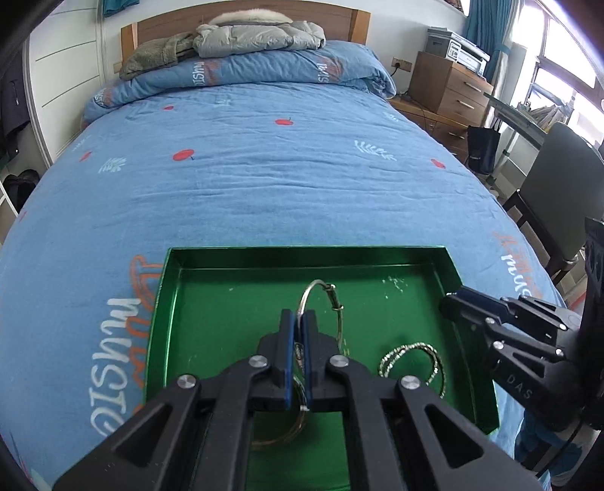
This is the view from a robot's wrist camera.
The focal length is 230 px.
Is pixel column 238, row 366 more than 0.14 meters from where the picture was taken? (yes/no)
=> no
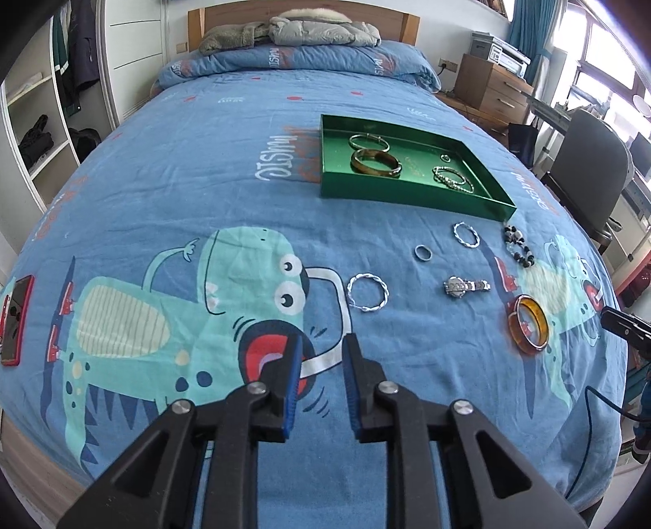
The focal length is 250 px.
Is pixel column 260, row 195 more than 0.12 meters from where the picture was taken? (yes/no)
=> yes
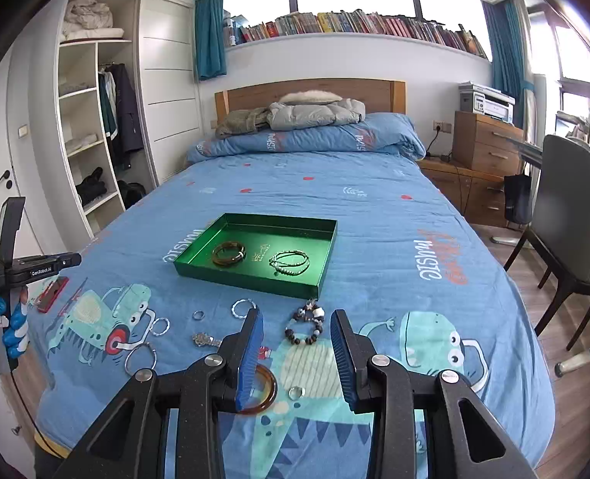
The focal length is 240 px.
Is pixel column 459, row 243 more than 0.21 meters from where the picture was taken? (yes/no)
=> yes
